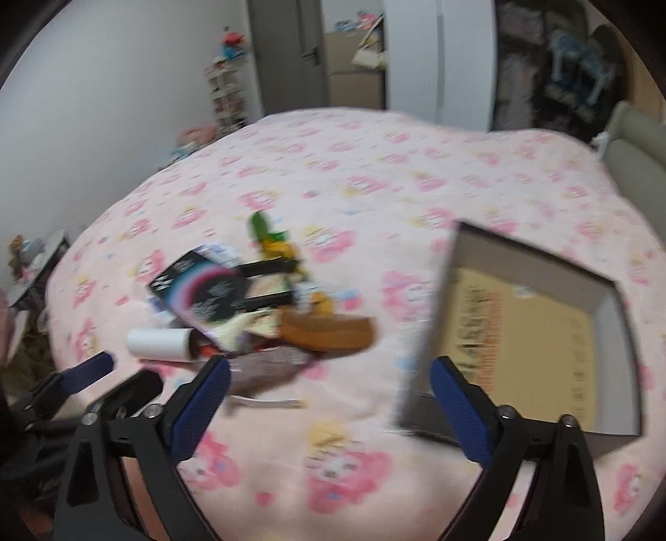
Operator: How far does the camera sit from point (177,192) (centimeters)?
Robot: 61.3 centimeters or so.
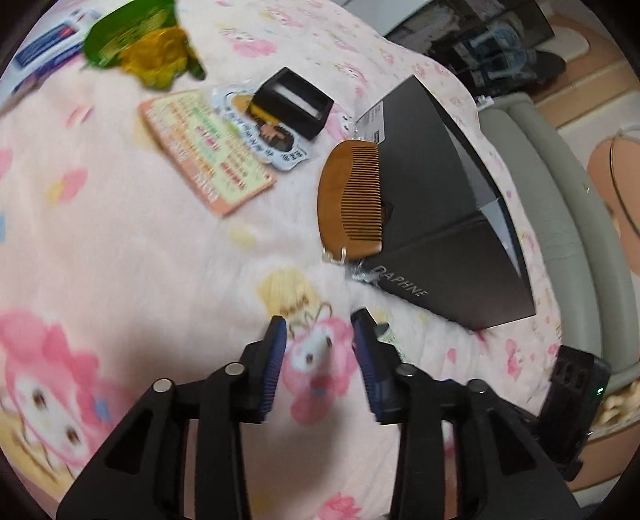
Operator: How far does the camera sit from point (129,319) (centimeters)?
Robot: 8.4 centimeters or so.
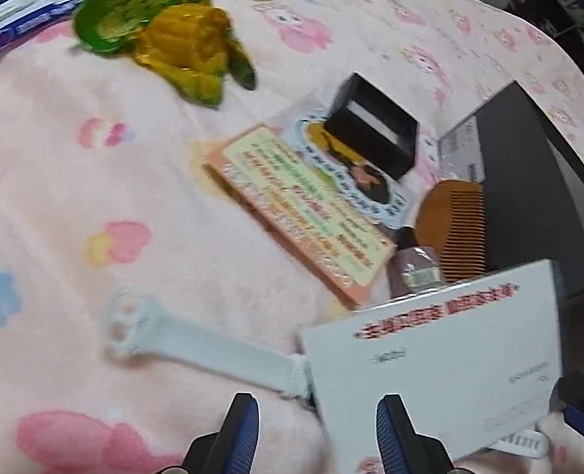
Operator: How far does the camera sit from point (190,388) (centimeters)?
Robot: 13.2 centimeters or so.
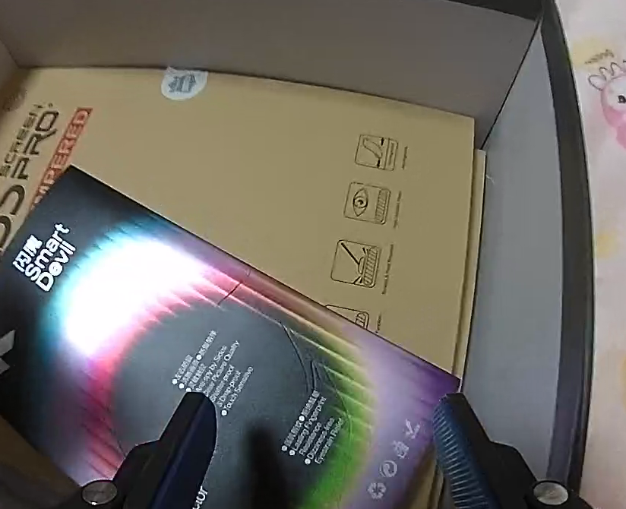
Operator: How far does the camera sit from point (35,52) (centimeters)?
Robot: 23.1 centimeters or so.
